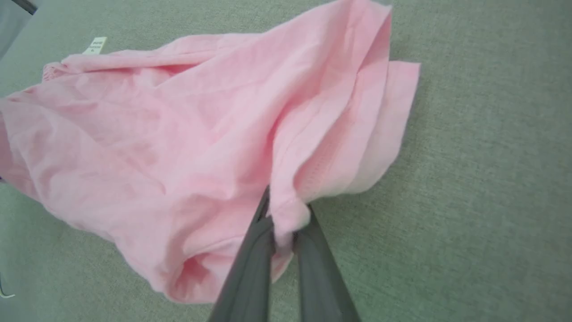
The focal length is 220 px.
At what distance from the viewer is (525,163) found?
0.121 metres

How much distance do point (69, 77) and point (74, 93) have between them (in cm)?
2.4

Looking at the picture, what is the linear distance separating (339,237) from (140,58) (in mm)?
219

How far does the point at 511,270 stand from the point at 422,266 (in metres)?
0.044

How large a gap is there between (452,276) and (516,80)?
133mm

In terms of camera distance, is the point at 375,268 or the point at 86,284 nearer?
the point at 375,268

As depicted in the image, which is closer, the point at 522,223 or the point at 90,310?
the point at 522,223

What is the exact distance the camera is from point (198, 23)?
215 mm

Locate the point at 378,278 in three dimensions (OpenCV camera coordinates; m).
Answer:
(0.051, 0.064, 0.118)

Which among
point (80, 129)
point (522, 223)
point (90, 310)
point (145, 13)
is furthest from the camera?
point (145, 13)

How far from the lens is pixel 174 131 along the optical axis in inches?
6.85

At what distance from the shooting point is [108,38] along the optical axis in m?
0.240

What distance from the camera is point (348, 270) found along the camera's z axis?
0.399 feet

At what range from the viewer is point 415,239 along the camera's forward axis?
0.392ft

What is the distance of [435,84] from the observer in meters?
0.145

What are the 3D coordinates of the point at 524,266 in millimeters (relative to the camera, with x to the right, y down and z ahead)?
(124, 55, 106)

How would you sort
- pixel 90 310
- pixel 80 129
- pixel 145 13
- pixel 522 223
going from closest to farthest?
pixel 522 223
pixel 90 310
pixel 80 129
pixel 145 13

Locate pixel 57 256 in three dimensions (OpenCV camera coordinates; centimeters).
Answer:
(-19.3, 8.3, 17.8)

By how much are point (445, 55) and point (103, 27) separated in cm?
35.4

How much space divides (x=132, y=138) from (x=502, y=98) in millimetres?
269

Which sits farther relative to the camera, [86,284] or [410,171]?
[86,284]

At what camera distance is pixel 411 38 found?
16.2 cm

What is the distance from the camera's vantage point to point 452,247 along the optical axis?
0.115m
